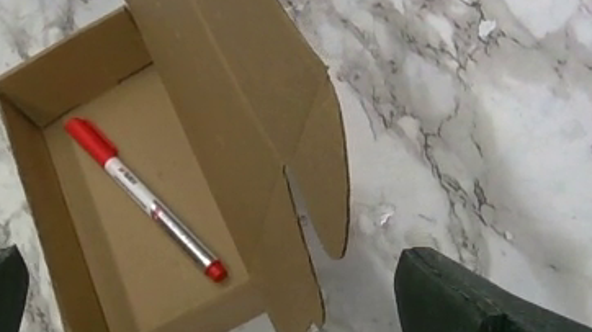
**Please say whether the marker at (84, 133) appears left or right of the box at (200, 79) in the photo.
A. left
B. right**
A

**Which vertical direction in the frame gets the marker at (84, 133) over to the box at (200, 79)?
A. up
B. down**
A

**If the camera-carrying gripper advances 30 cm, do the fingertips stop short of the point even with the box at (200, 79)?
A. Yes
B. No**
B

